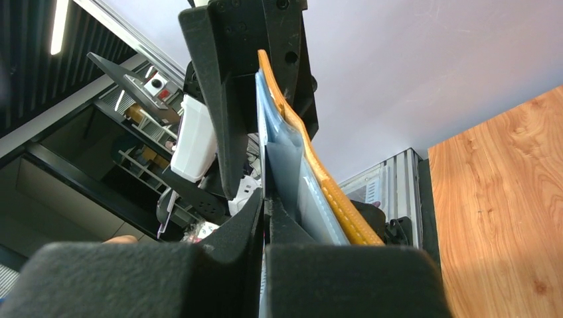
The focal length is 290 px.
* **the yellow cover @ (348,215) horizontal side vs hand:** right
